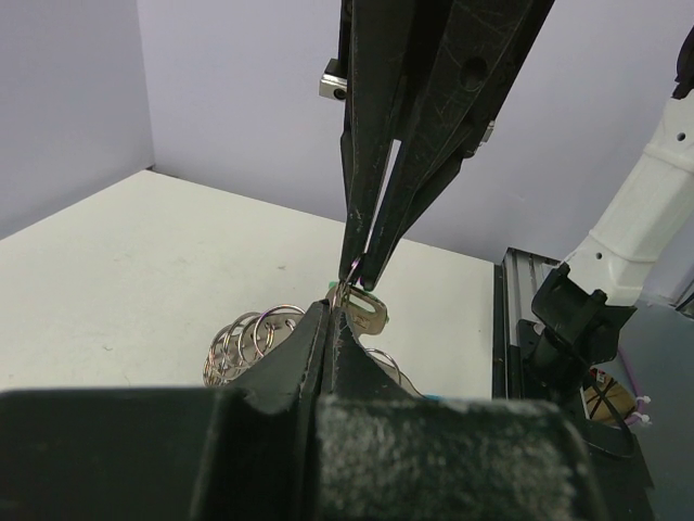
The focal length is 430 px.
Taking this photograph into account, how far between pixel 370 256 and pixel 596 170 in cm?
66.2

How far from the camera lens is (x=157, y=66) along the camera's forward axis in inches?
31.29

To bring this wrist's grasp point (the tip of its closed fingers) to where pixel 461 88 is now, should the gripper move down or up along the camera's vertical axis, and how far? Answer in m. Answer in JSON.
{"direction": "up", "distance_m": 0.072}

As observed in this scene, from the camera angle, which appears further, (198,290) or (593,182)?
(593,182)

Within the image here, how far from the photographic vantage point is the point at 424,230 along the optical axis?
0.809m

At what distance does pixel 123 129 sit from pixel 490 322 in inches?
28.79

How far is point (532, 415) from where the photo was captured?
33 mm

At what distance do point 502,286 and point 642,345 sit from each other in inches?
8.26

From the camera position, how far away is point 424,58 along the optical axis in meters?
0.137

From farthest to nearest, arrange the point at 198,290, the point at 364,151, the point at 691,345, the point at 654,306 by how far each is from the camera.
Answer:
1. the point at 654,306
2. the point at 691,345
3. the point at 198,290
4. the point at 364,151

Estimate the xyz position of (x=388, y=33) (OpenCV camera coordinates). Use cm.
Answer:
(1.3, -7.1, 12.9)

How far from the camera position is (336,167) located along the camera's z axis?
0.793 metres

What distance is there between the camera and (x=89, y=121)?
71.4cm

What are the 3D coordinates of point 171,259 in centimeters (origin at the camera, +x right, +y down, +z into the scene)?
(-25.4, -0.8, 62.5)

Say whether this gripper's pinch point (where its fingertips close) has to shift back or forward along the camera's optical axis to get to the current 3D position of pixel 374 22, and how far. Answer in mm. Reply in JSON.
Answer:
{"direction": "back", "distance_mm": 20}

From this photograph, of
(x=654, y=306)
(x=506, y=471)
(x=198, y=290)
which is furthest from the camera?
(x=654, y=306)

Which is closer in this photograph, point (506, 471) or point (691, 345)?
point (506, 471)

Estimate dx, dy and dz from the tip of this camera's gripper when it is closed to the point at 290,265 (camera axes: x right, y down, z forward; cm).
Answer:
(-7.8, -1.7, 50.3)

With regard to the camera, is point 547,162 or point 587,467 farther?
point 547,162

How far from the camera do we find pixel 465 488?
2.9 cm

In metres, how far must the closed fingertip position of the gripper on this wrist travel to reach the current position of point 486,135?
0.106

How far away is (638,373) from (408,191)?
22.76 inches

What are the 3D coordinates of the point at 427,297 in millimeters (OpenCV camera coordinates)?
(123, 48, 634)

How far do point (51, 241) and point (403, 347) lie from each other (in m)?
0.531

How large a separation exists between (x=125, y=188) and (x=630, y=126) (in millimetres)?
847

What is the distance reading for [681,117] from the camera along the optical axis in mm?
356

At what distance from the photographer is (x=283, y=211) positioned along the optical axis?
79.2cm
